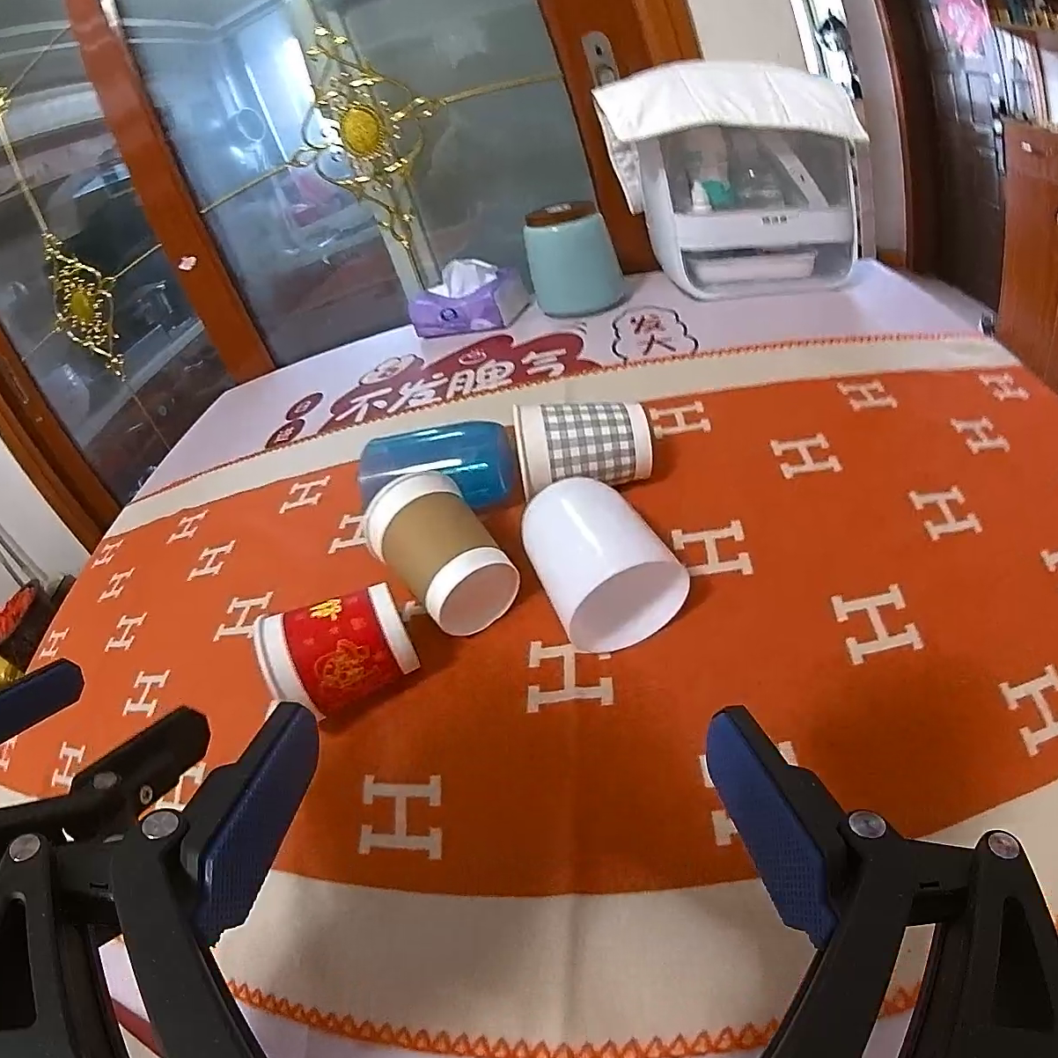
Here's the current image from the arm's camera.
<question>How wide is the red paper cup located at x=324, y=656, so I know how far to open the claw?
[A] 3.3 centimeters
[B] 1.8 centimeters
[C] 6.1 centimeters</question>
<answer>[C]</answer>
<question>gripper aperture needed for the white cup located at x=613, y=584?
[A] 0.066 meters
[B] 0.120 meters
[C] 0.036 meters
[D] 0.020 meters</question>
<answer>[A]</answer>
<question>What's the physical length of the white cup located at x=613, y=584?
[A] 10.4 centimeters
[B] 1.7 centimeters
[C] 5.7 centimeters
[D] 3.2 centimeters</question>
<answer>[A]</answer>
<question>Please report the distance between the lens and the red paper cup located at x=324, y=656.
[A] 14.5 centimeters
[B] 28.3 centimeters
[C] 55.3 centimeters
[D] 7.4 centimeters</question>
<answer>[B]</answer>
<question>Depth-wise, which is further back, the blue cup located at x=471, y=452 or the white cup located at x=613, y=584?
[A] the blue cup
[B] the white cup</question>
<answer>[A]</answer>
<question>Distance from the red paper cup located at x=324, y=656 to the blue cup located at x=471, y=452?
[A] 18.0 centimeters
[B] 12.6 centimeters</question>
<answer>[A]</answer>
